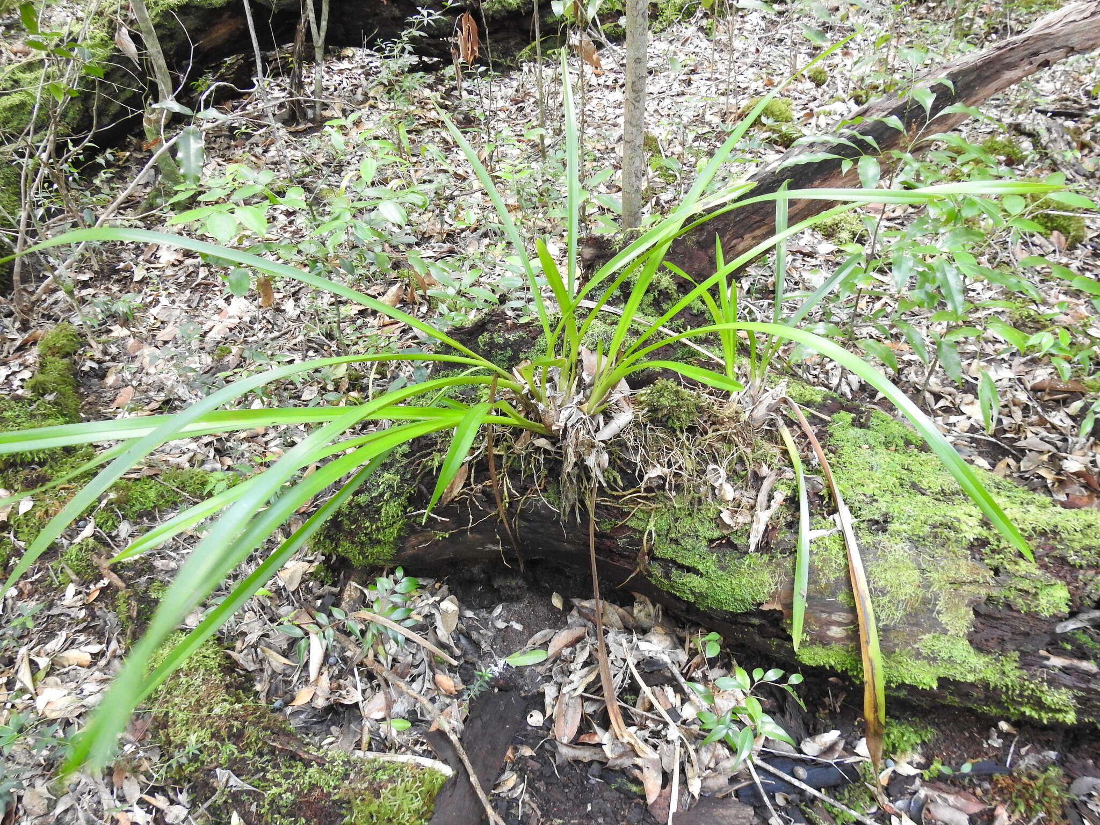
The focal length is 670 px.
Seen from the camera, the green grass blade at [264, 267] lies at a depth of 28.3 inches.
